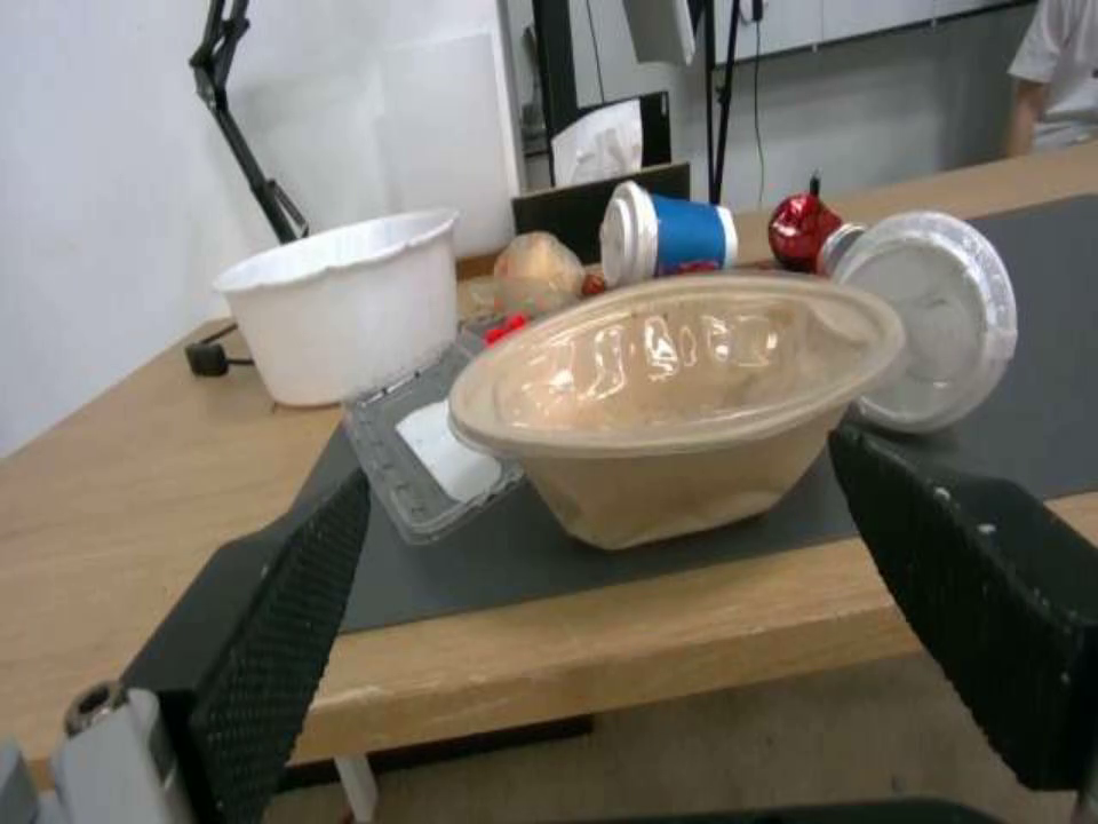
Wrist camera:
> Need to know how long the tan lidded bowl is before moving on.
approximately 17.7 centimetres
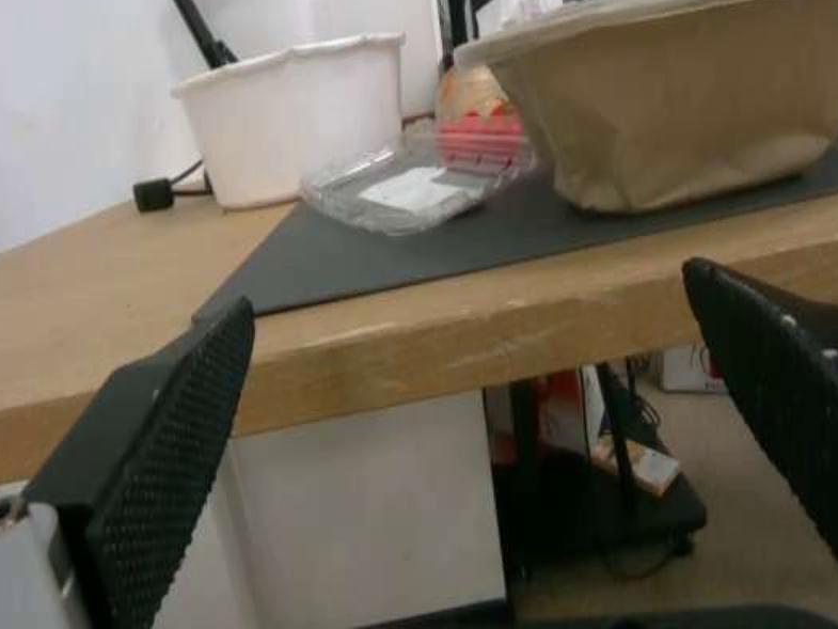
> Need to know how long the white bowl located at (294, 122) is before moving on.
approximately 18.9 centimetres
